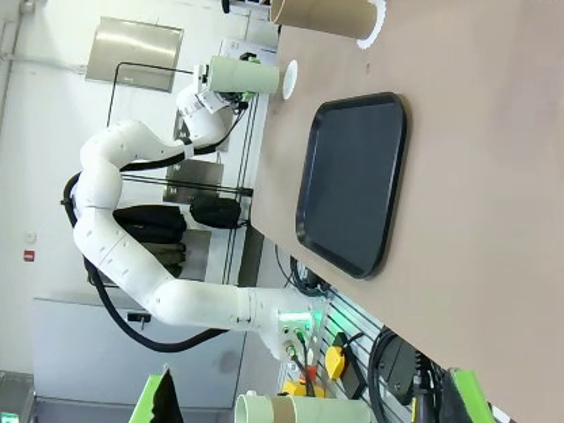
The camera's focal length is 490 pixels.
What distance is pixel (x=481, y=335) from the camera at?
Close to 0.43 metres.

Would you say pixel (x=186, y=76) sits under 3.6 metres away from the camera? Yes or no?
no

What depth does the camera see pixel (x=163, y=118) at?
Somewhere near 4.48 metres.

depth from camera for pixel (x=19, y=332)
Close to 4.38 metres.

For my depth test, please say which of pixel (x=16, y=313) and pixel (x=513, y=10) is the farther object.
Pixel (x=16, y=313) sits farther back.

How far does the camera sit from pixel (x=342, y=82)?
0.85 metres or so.

